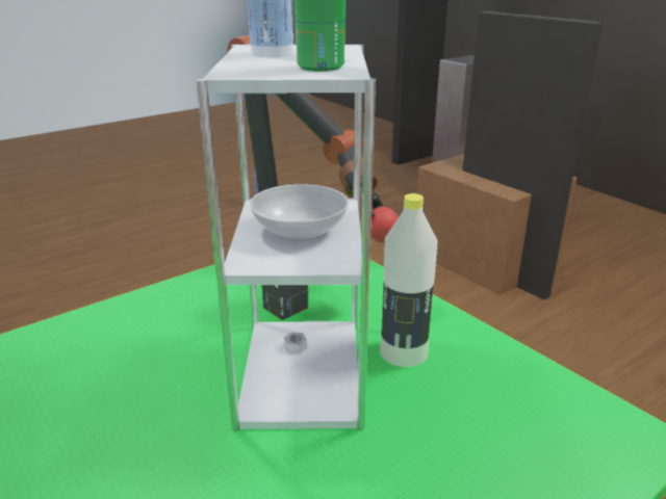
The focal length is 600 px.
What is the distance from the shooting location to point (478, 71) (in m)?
2.526

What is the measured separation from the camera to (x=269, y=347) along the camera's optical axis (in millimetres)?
1104

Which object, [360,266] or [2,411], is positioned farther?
[2,411]

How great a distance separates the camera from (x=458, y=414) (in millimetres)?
967

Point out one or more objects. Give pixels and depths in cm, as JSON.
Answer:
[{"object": "bowl", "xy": [299, 209], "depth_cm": 98.5}, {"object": "nut", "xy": [295, 343], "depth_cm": 108.1}, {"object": "bottle", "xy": [408, 286], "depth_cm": 100.2}]

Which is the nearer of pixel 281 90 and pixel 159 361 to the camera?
pixel 281 90

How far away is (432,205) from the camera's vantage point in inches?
110.53

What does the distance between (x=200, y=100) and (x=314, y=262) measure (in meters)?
0.275

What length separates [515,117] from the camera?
96.25 inches

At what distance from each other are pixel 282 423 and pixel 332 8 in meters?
0.608

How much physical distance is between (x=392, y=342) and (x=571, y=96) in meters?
1.584

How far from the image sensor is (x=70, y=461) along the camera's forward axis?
0.880 m

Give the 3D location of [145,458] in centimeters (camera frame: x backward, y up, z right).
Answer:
(-88.3, -31.0, -27.8)

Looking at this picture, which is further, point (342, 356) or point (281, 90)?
point (342, 356)

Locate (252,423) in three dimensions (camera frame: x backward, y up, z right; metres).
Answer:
(-0.934, -0.273, -0.126)

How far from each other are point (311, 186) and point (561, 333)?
1732 millimetres

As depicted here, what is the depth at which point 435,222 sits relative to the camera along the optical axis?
282.4 cm

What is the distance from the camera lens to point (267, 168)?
1.286 meters
